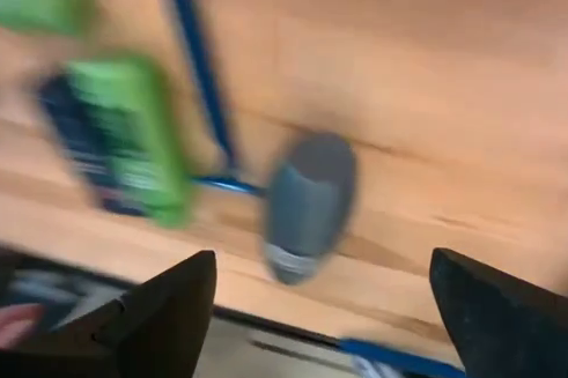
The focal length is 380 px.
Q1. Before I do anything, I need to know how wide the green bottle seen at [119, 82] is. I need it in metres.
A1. 0.036 m.

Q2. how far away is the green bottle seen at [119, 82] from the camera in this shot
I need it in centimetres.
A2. 16.2 cm.

